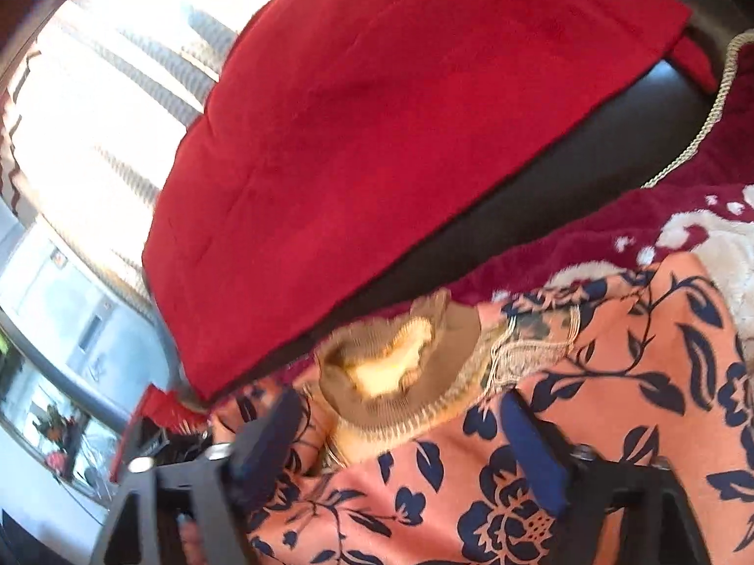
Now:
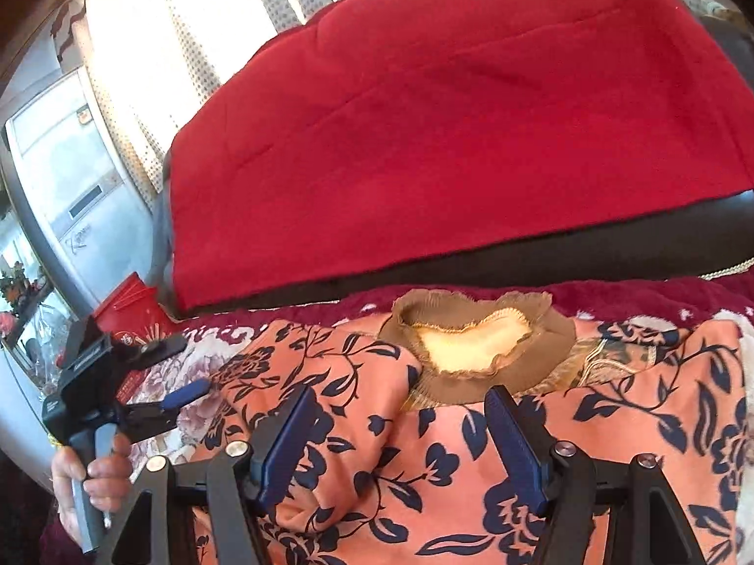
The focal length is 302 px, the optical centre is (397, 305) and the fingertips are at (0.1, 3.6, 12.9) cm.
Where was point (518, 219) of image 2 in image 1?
[421, 219]
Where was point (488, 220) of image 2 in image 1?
[394, 228]
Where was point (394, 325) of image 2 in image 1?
[324, 371]
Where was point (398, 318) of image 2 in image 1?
[323, 363]
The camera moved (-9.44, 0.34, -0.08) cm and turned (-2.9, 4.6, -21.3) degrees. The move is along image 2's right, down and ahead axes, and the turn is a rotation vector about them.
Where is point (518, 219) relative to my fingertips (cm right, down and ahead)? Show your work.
Match in image 1: (421, 219)
Lens distortion: too large to triangulate
Estimated depth: about 31.6 cm
Right of the camera: about 13.9 cm
Down from the camera: about -9.9 cm
From the fingertips = (right, down, depth) - fingertips = (13.9, -9.9, 31.6) - (0.1, 3.6, 12.9) = (13.8, -13.5, 18.7) cm
Between the fingers? no
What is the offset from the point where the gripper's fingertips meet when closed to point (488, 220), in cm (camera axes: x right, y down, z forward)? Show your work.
Match in image 1: (394, 228)
Lens distortion: small
Without the rotation = (394, 228) rotated by (2.9, -4.6, 21.3) degrees = (402, 212)
Shift in x = 402 - 488 = -86 px
Pixels from centre = 402 - 397 = 5 px
Depth = (focal length * move right - pixels from centre * move ahead) / shift = (302 * (-9.44) - 5 * (-0.08)) / (-86) = (-2850.88 - (-0.4)) / (-86) = -2850.48 / (-86) = 33.1 cm
Right of the camera: about 10.7 cm
Down from the camera: about -9.9 cm
From the fingertips = (right, down, depth) - fingertips = (10.7, -9.9, 33.1) - (0.1, 3.6, 12.9) = (10.6, -13.5, 20.2) cm
Between the fingers? no
